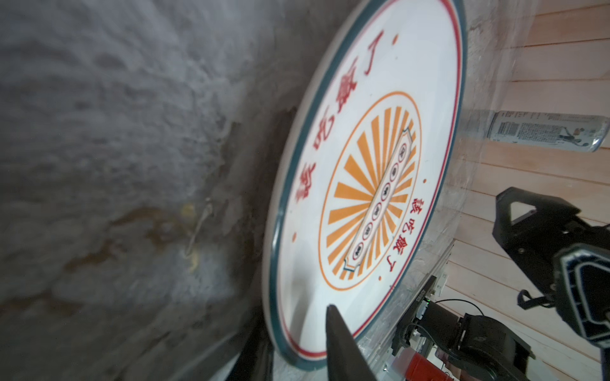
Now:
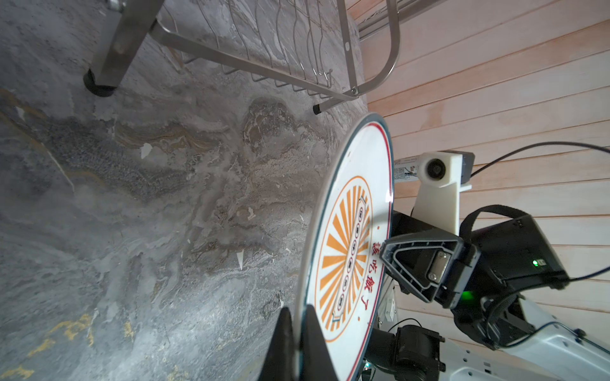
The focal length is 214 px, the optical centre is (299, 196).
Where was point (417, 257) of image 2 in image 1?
moved
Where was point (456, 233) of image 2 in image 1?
moved
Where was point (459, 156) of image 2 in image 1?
moved
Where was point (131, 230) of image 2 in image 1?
[290, 41]
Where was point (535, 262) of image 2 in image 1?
moved
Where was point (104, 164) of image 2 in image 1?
out of view
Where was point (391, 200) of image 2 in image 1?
moved
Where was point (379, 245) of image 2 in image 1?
moved
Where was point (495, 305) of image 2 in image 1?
moved
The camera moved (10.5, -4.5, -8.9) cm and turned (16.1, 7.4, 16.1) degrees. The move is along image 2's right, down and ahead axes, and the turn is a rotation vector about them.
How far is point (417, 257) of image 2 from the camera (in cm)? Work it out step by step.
Same point in image 1: it moved, so can't triangulate
Estimated depth ≈ 21.7 cm
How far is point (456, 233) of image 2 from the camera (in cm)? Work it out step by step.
Same point in image 1: it moved, so can't triangulate
Estimated depth ≈ 21.4 cm
